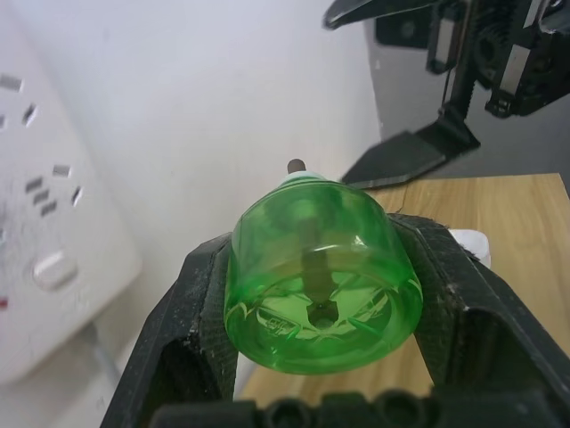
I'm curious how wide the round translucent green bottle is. ~4.1 centimetres.
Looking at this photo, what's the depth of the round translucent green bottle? ~7.4 centimetres.
